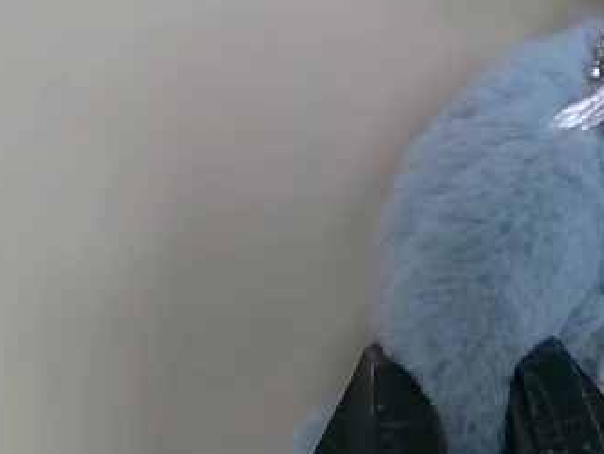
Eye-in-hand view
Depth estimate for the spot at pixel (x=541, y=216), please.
roughly 0.083 m
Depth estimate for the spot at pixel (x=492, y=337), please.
roughly 0.077 m
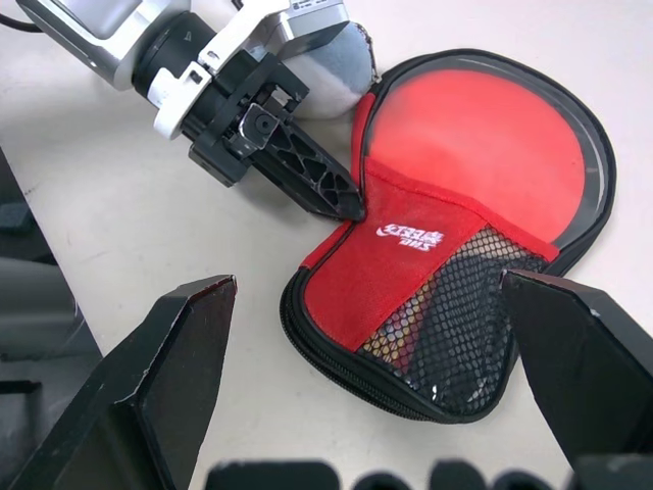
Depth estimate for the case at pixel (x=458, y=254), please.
roughly 0.212 m
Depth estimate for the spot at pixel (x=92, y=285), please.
roughly 0.217 m
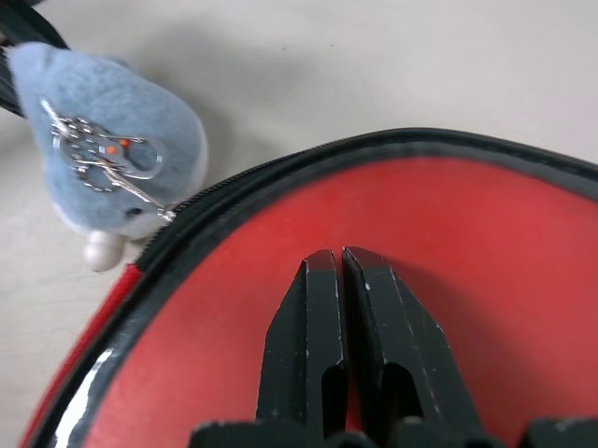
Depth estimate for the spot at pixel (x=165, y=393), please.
roughly 0.098 m
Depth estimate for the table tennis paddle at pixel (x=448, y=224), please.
roughly 0.112 m
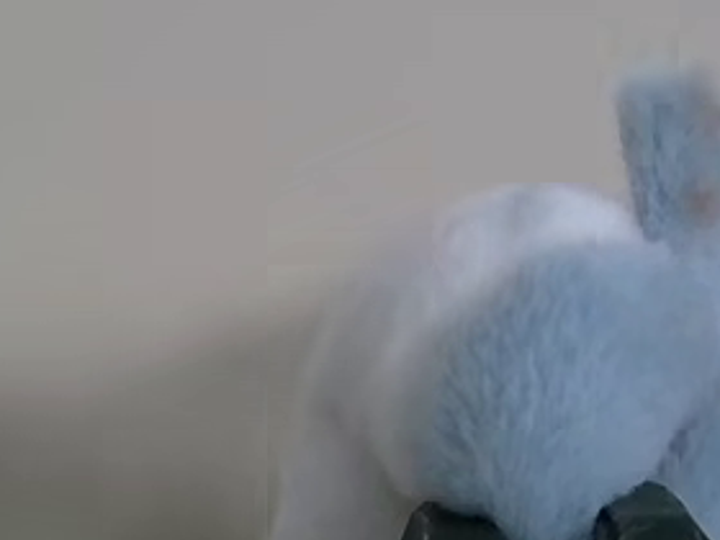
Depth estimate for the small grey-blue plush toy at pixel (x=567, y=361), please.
roughly 0.084 m
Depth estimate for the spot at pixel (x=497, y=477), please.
roughly 0.081 m
